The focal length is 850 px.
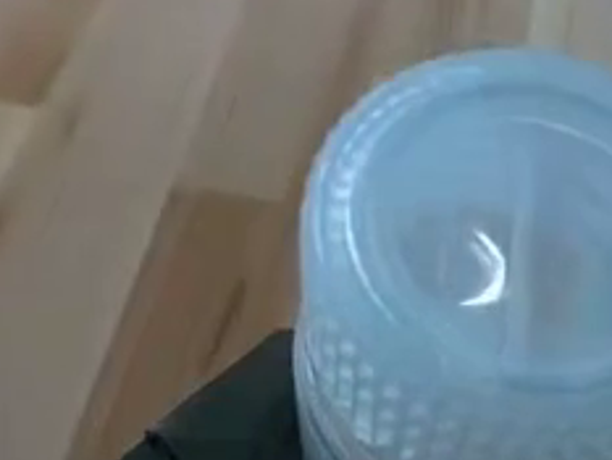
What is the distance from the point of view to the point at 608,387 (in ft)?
0.209

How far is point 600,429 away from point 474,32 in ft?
0.690

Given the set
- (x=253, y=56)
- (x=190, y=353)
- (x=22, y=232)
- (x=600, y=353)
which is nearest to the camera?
(x=600, y=353)

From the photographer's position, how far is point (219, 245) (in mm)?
216

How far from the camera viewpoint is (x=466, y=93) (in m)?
0.074

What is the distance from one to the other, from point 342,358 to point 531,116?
27mm

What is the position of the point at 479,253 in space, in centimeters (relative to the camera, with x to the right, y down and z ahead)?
(1.5, 0.2, 7.0)

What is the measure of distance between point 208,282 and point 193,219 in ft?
0.065

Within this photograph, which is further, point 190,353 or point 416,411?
point 190,353

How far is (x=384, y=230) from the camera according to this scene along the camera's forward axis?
0.069 m

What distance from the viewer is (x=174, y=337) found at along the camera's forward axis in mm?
202

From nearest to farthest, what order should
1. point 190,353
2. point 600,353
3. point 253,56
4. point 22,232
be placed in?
point 600,353
point 190,353
point 22,232
point 253,56

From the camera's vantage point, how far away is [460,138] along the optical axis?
0.073 metres

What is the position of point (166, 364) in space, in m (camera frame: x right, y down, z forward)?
(-0.031, 0.031, 0.198)

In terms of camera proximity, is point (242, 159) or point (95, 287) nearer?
point (95, 287)

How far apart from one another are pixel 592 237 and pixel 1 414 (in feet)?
0.518

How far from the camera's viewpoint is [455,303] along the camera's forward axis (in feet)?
0.223

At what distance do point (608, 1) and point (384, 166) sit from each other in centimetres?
22.4

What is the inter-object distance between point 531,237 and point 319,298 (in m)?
0.019

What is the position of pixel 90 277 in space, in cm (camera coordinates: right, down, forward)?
(-5.2, 1.1, 21.2)

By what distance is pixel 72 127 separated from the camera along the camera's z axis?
0.241m

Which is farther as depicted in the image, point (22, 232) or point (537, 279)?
point (22, 232)

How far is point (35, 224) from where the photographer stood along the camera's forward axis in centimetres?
22.2
